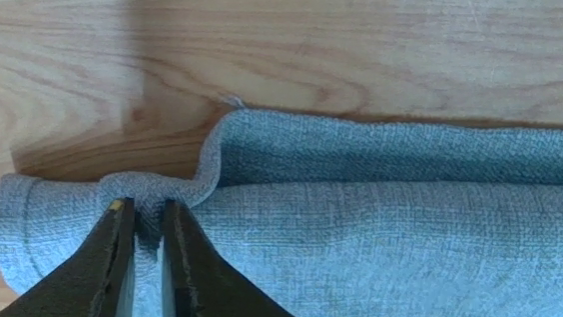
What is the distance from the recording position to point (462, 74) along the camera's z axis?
158 mm

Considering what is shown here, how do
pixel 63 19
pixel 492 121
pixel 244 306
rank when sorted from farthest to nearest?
pixel 492 121
pixel 63 19
pixel 244 306

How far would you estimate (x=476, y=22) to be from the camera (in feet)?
0.492

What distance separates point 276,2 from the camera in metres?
0.145

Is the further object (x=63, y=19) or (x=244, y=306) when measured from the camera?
(x=63, y=19)

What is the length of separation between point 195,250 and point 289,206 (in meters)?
0.055

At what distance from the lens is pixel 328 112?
0.537 ft

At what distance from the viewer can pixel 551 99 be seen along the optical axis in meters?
0.163

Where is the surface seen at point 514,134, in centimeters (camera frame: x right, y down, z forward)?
(5.4, -0.6, 16.7)

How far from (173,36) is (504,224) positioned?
0.297 ft

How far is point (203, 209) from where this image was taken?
159mm

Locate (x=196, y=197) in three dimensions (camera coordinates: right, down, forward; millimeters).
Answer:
(-21, 9, 155)

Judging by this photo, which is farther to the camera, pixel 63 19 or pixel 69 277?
pixel 63 19

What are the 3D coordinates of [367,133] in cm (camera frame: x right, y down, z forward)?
(2.0, -0.6, 16.5)

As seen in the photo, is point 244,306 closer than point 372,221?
Yes

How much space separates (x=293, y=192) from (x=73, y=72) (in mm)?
63

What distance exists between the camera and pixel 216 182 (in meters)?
0.160

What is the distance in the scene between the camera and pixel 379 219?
164 mm

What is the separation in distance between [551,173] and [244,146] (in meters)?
0.075

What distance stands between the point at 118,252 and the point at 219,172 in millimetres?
55

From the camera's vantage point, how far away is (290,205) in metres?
0.163

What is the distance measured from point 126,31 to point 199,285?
0.249 feet

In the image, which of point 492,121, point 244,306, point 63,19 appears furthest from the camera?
point 492,121
